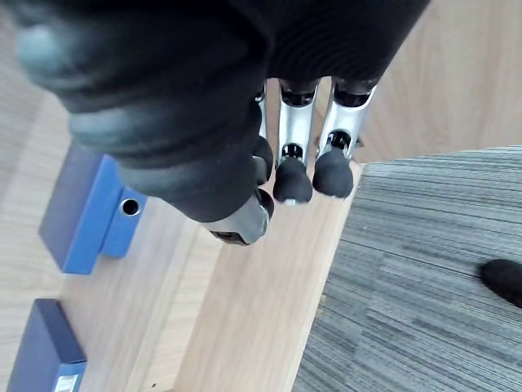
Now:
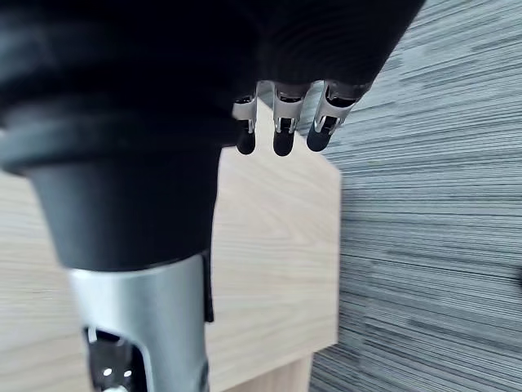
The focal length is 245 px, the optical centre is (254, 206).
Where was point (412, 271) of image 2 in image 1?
[427, 271]
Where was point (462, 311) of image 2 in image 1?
[473, 318]
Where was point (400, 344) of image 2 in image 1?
[400, 341]
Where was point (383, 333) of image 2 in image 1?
[385, 328]
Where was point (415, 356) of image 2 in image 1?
[414, 355]
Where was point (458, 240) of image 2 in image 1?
[483, 245]
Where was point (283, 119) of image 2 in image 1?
on the gripper
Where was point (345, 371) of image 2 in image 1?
[338, 358]
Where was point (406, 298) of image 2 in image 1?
[415, 297]
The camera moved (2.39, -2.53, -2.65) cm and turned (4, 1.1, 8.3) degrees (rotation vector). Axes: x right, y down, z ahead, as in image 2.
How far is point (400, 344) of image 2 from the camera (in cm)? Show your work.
Same point in image 1: (400, 341)
Lens distortion: small
Corrected for the turn = (400, 341) rotated by (-4, -1.1, -8.3) degrees = (419, 339)
Shift in x = 419 - 400 = 19 px
Pixels from centre = 419 - 254 = 165 px
Depth = (focal length * move right - pixels from centre * move ahead) / shift = (245 * 2.39 - 165 * (-2.65)) / 19 = (585.55 - (-437.25)) / 19 = 1022.8 / 19 = 53.8 cm
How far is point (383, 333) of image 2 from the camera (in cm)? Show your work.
Same point in image 1: (385, 328)
Lens distortion: small
Corrected for the turn = (385, 328) rotated by (-4, -1.1, -8.3) degrees = (401, 328)
Shift in x = 401 - 383 = 18 px
Pixels from centre = 401 - 254 = 147 px
Depth = (focal length * move right - pixels from centre * move ahead) / shift = (245 * 2.39 - 147 * (-2.65)) / 18 = (585.55 - (-389.55)) / 18 = 975.1 / 18 = 54.2 cm
